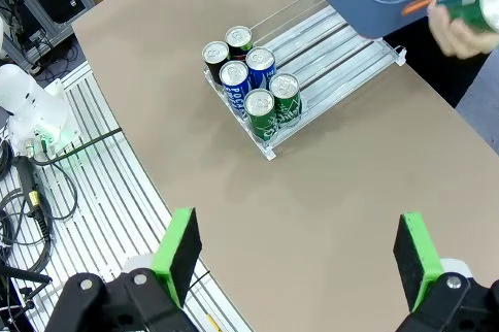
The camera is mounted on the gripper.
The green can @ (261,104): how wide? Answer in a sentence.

I'd say 4.6 centimetres.

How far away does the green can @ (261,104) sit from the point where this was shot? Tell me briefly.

Around 61.8 centimetres.

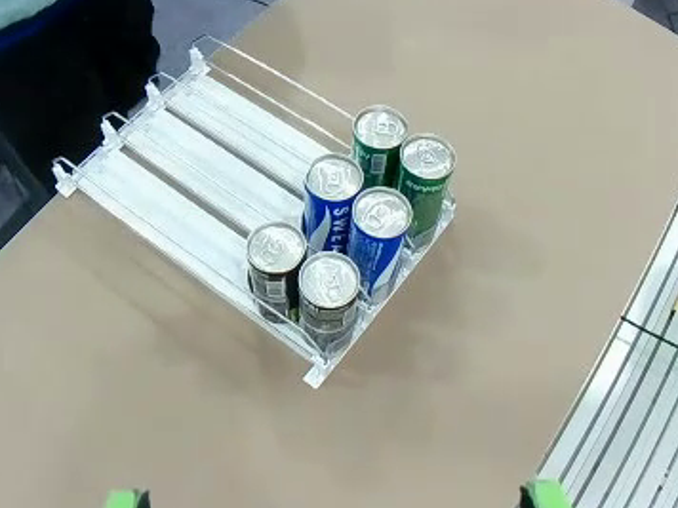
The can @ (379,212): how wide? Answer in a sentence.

I'd say 4.7 centimetres.

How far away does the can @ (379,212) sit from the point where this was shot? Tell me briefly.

Around 58.4 centimetres.

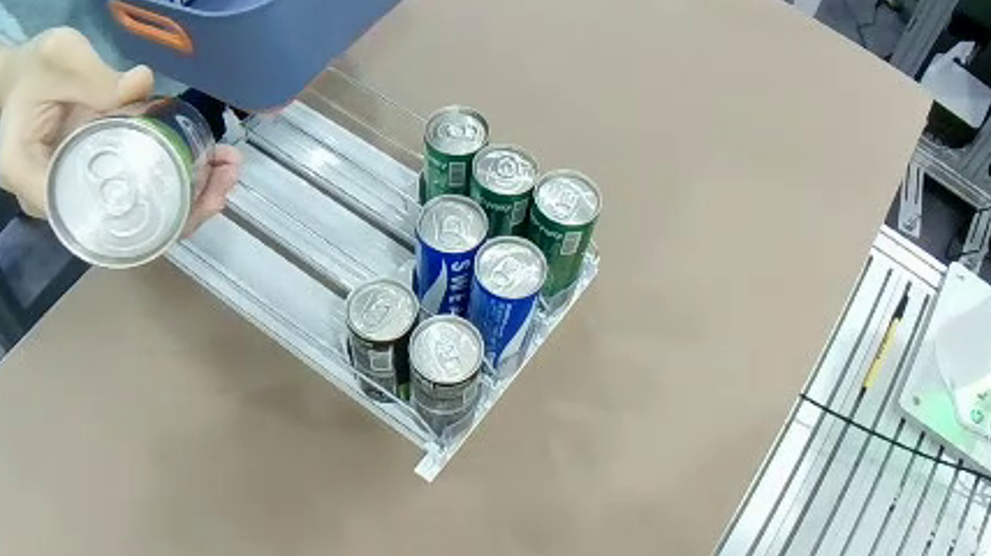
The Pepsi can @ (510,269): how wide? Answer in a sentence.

I'd say 4.7 centimetres.

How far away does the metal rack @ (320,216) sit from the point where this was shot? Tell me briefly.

Around 75.8 centimetres.

